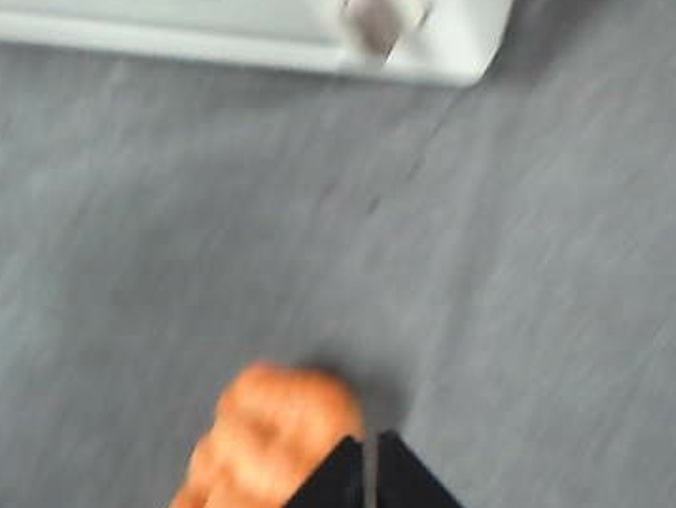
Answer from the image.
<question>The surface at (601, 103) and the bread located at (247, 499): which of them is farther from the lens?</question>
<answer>The more distant is the surface at (601, 103).</answer>
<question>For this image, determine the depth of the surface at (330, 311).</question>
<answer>The camera is 35.5 centimeters from the surface at (330, 311).</answer>
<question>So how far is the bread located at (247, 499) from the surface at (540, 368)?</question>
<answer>11.7 centimeters or so.</answer>
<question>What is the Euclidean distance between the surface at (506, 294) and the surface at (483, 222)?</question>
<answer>3.4 centimeters or so.</answer>
